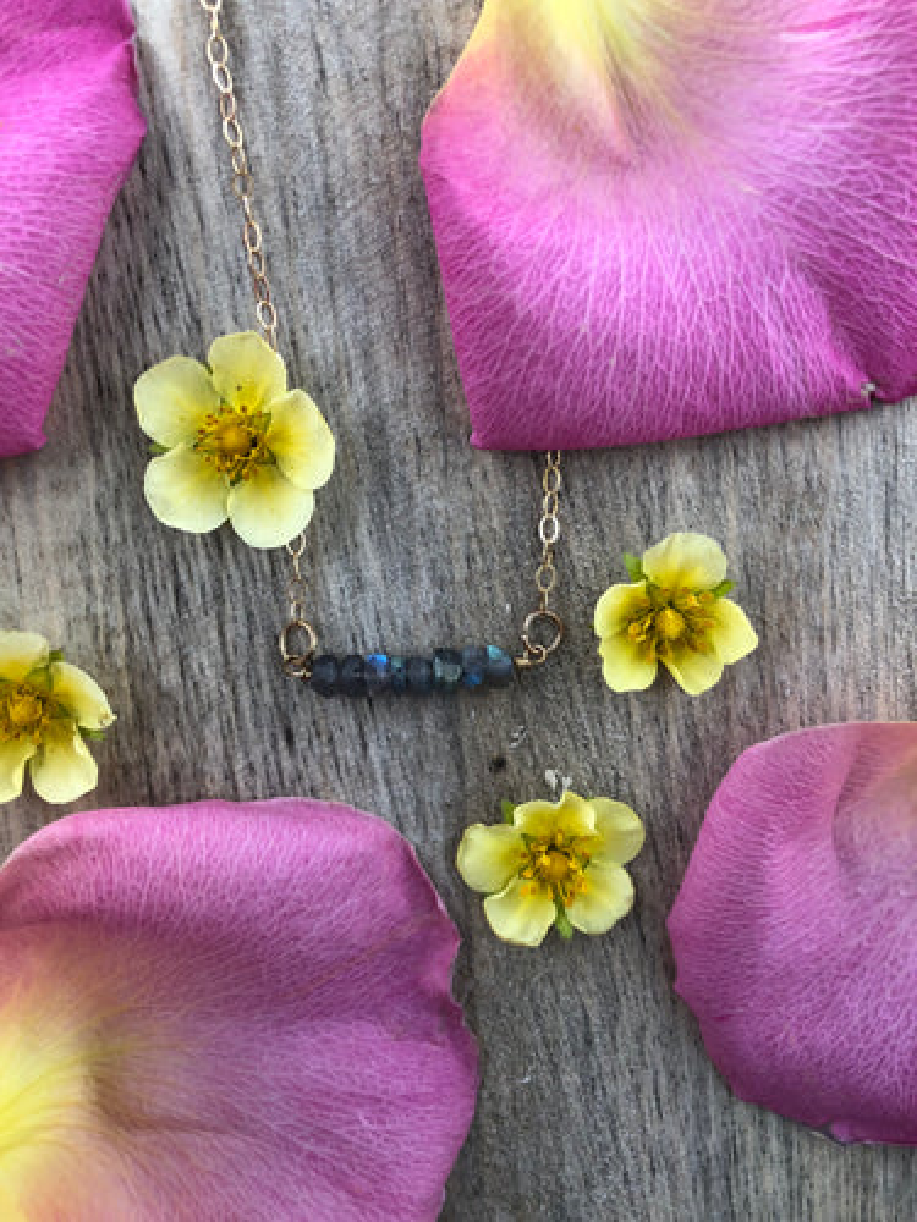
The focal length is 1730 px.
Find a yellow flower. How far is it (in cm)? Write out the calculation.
Pixel: (233, 443)
Edges: (179, 358), (292, 538)
Apparent span = √((292 − 179)² + (538 − 358)²) = 213 px
Real span ≈ 2.1 cm
Distance = focal length × real span / apparent span = 1730 × 2.1 / 213 = 17.1 cm
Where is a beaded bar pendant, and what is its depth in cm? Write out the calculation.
Pixel: (412, 673)
Edges: (309, 680), (514, 668)
Apparent span = √((514 − 309)² + (680 − 668)²) = 205 px
Real span ≈ 2.0 cm
Distance = focal length × real span / apparent span = 1730 × 2.0 / 205 = 16.9 cm
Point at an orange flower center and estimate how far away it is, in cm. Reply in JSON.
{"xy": [671, 621], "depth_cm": 16.8}
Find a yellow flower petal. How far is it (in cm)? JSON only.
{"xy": [301, 441], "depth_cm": 16.6}
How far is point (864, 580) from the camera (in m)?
0.17
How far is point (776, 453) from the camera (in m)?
0.17
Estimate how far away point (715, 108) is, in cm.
16.6
